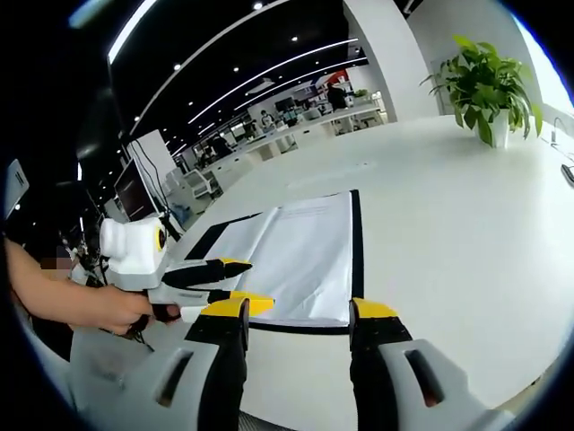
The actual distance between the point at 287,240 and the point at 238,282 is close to 11.7cm.
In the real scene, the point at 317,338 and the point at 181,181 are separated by 375.1cm, point to point.
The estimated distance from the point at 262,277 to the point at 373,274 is 16.6cm.
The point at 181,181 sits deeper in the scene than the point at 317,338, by 292.9cm.
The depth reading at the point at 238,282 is 30.0cm.
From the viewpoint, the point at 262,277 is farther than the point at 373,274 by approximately 6.4cm.
